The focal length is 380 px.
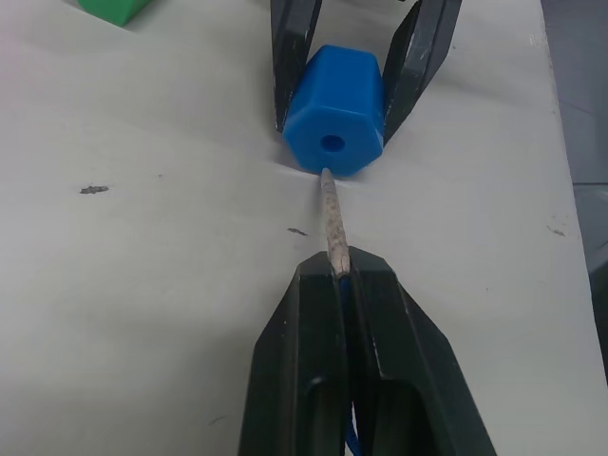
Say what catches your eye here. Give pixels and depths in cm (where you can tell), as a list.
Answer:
- lace (332, 223)
- dark blue block (334, 123): 11.2 cm

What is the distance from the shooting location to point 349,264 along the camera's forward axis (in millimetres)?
83

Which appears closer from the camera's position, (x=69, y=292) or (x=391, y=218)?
(x=69, y=292)

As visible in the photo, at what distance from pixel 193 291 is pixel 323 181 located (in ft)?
0.179

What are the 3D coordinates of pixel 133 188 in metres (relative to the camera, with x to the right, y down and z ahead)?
(-0.056, -0.013, 0.123)

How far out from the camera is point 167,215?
0.121m

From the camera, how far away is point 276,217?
0.412 ft

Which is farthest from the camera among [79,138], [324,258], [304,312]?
[79,138]

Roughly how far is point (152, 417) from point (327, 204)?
74 mm

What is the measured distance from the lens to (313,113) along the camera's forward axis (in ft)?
0.362

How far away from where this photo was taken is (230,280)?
0.369 ft

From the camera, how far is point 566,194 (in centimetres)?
15.3

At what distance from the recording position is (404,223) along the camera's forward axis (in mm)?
131

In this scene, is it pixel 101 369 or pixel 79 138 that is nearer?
pixel 101 369

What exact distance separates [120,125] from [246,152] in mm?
46

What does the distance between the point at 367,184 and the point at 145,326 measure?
86 mm

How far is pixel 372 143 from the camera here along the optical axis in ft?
0.383

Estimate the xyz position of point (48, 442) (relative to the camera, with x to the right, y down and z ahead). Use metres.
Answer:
(-0.061, 0.052, 0.089)
